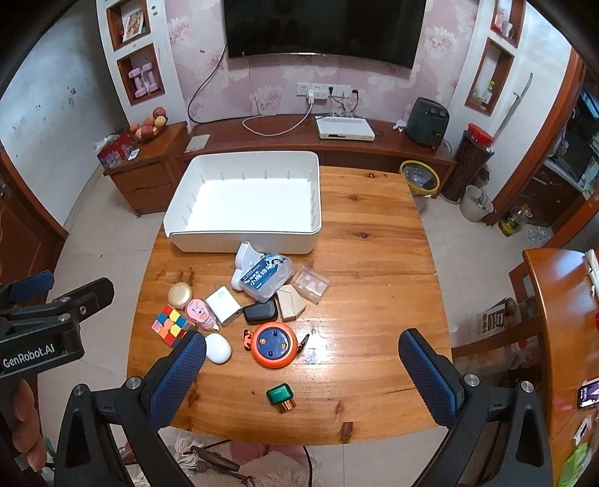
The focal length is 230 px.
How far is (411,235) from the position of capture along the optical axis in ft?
1.639

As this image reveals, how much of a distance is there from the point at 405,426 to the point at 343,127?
1369 mm

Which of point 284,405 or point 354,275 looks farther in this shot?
point 354,275

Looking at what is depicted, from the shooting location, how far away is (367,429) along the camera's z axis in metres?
0.309

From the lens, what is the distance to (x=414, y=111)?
108.0 cm

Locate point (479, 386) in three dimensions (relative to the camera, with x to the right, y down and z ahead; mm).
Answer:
(67, 46, 59)

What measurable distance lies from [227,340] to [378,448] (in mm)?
918

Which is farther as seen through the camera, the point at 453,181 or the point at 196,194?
the point at 453,181

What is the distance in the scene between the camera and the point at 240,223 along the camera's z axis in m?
0.493

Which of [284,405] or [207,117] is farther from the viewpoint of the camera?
[207,117]

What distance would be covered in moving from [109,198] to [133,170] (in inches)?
34.37

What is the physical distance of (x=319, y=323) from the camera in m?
0.401

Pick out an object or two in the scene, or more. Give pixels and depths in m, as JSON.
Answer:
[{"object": "green box", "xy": [280, 396], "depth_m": 0.306}]

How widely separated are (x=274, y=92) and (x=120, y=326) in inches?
65.43

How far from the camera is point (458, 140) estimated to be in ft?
4.045

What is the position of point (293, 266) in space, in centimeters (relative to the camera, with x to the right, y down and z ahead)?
(-1.9, 0.3, 45.1)

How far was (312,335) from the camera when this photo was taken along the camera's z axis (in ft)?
1.277

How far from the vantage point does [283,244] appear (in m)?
0.418
